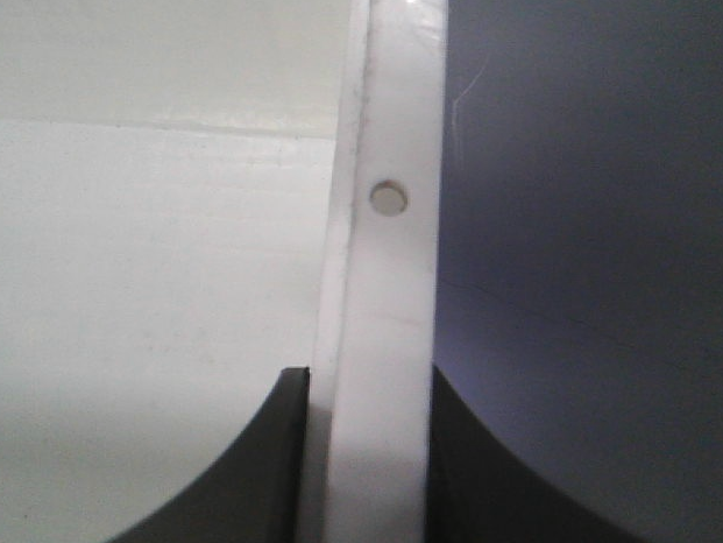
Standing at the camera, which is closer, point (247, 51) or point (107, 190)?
point (247, 51)

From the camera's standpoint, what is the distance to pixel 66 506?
28.0 centimetres

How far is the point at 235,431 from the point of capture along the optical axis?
1.003 ft

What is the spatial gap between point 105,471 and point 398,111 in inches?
9.90

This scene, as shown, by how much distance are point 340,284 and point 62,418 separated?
0.835ft

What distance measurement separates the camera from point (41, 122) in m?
0.323

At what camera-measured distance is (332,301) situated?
0.095 meters

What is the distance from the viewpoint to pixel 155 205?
305mm

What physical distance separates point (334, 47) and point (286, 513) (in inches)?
8.69

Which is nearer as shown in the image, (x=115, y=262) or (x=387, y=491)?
(x=387, y=491)

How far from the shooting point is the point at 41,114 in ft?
1.034

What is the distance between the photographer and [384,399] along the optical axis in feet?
0.297

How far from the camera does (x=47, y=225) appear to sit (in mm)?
311

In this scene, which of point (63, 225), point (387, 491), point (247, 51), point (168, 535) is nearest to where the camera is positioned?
point (168, 535)

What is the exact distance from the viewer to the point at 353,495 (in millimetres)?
86

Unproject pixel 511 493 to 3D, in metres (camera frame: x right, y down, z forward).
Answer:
(0.019, 0.029, 0.077)

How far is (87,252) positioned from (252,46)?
0.138 m

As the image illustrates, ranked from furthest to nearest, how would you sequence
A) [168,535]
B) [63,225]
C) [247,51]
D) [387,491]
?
[63,225] > [247,51] > [387,491] > [168,535]

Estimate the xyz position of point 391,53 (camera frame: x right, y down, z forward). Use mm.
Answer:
(6, -40, 106)

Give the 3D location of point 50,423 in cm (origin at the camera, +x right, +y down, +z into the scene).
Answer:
(-15.5, 7.6, 29.4)

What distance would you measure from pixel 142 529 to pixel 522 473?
49mm
